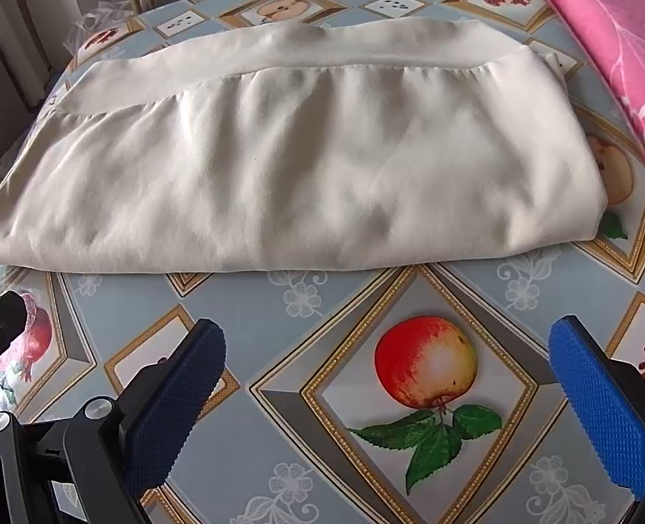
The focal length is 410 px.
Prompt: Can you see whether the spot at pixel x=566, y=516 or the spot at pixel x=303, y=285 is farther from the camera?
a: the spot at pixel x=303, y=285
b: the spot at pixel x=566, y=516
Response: a: the spot at pixel x=303, y=285

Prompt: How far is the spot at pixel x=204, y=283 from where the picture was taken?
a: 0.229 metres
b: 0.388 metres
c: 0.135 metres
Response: a: 0.229 metres

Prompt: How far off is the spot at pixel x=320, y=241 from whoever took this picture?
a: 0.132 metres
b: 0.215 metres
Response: b: 0.215 metres

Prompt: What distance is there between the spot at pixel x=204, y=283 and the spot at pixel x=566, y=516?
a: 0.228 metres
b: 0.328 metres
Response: a: 0.228 metres

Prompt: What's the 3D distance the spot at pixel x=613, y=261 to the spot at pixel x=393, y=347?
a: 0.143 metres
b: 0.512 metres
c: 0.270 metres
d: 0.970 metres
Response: a: 0.143 metres

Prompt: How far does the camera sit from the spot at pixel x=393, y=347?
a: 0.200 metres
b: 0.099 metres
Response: a: 0.200 metres

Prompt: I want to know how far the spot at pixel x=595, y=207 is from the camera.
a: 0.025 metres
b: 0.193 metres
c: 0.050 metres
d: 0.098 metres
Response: b: 0.193 metres

